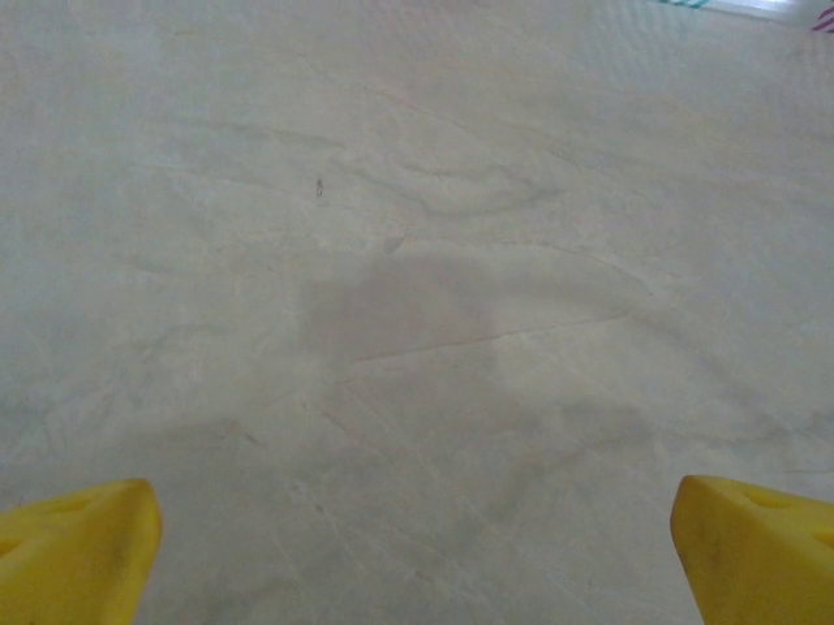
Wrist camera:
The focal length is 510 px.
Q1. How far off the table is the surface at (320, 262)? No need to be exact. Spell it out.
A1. Zero centimetres

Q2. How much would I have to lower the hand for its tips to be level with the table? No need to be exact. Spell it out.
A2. Five centimetres

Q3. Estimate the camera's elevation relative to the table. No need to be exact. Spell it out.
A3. Fourteen centimetres

